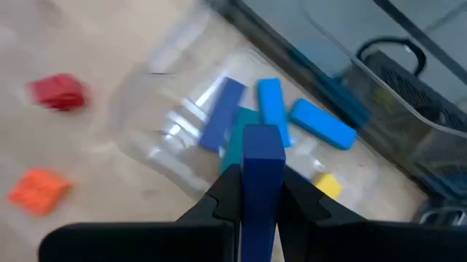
### Which of the narrow blue block near (309,116) or the yellow block near (325,182) sits with a smaller gap to the image's lower border?
The yellow block.

### Would the narrow blue block near (309,116) mostly fit inside a crop of the image's right half?
Yes.

